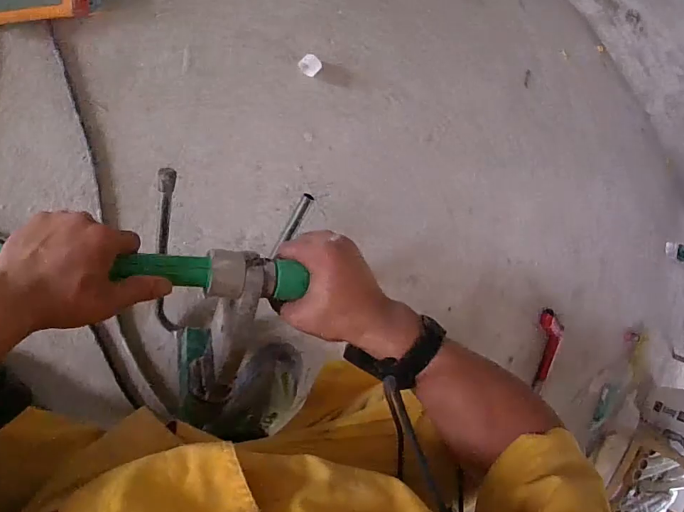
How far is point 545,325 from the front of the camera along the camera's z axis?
94.2cm

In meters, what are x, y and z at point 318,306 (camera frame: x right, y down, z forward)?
(-0.019, 0.041, 0.358)

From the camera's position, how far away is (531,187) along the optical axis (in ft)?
2.808

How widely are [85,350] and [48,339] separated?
0.053m

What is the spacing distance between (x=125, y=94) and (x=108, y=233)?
0.279 metres

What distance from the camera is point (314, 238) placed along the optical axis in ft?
1.248

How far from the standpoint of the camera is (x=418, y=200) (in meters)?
0.722

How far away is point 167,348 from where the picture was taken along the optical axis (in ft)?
1.781

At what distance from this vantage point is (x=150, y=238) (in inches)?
20.26

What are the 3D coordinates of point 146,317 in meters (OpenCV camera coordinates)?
(-0.253, 0.082, 0.527)

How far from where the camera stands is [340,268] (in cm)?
36.6

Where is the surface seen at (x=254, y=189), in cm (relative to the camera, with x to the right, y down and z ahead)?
(-11.5, -8.9, 57.4)

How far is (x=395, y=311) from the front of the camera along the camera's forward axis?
378 millimetres

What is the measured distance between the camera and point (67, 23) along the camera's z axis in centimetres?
41.3
